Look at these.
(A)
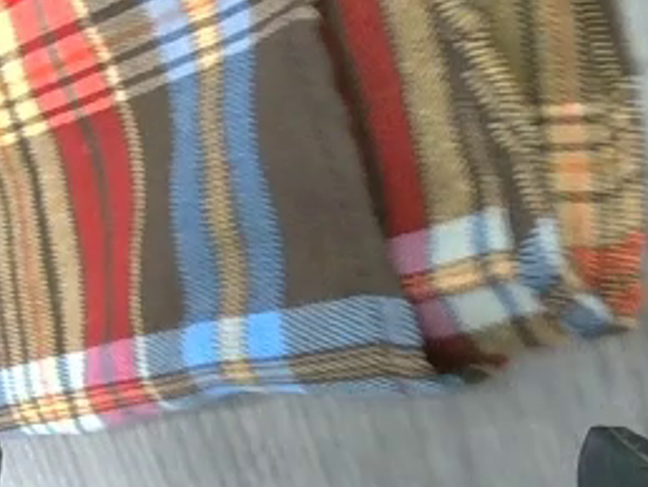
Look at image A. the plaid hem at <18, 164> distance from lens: 19.6 centimeters
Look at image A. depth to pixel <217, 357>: 17.1 centimeters
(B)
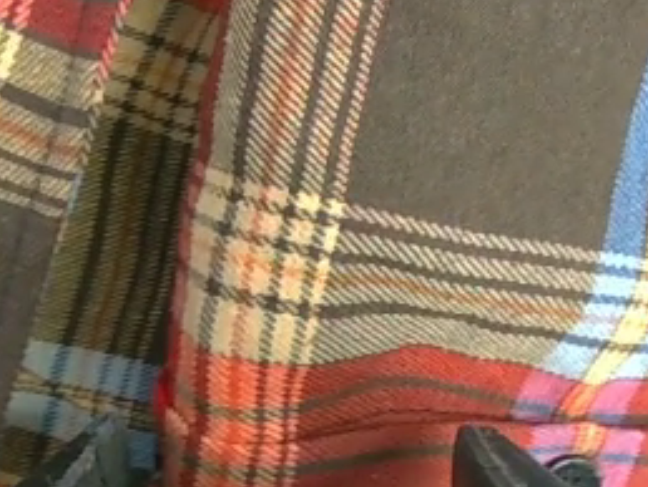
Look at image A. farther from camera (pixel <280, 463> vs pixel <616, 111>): pixel <280, 463>
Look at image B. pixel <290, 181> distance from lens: 12.4 centimeters
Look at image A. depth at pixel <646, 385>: 16.5 centimeters
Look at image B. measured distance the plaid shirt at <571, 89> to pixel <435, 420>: 5.2 centimeters
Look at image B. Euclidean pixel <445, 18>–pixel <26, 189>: 6.3 centimeters
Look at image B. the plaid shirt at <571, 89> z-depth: 14.0 centimeters
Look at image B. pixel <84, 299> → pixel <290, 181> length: 4.7 centimeters
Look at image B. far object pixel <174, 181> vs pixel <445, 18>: pixel <174, 181>
